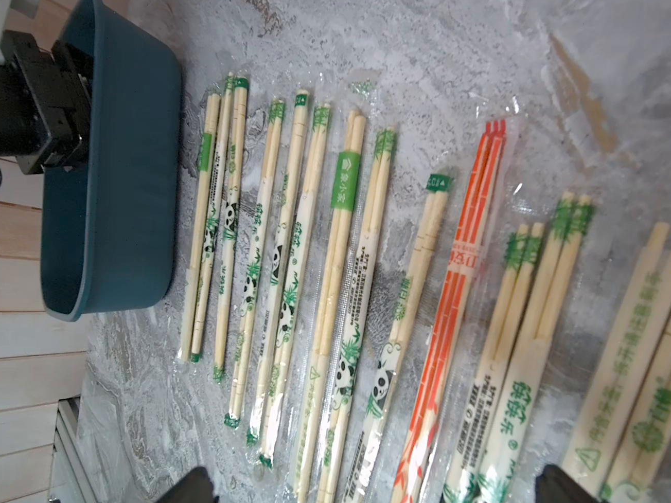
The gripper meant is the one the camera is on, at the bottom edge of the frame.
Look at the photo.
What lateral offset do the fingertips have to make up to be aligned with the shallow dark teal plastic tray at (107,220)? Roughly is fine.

Left by 20 cm.

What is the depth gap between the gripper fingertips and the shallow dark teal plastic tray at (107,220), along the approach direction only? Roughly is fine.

~18 cm.

